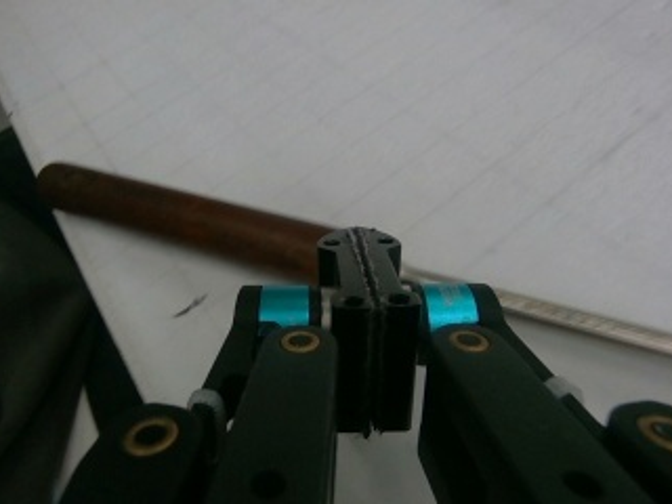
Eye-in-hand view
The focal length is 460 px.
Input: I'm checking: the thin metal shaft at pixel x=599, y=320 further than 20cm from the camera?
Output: No
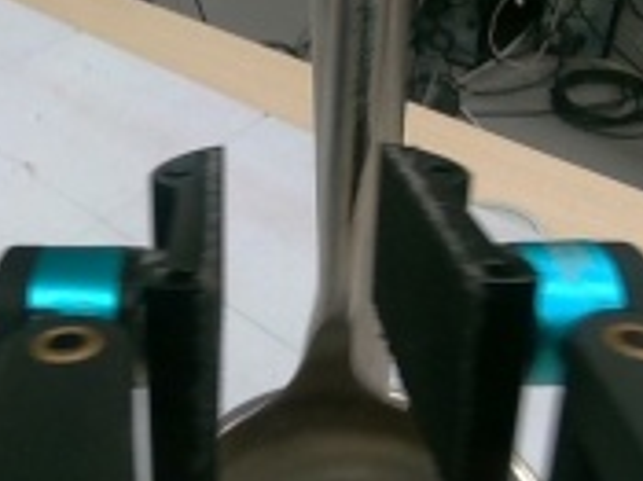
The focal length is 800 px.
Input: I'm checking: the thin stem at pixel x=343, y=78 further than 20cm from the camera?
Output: No
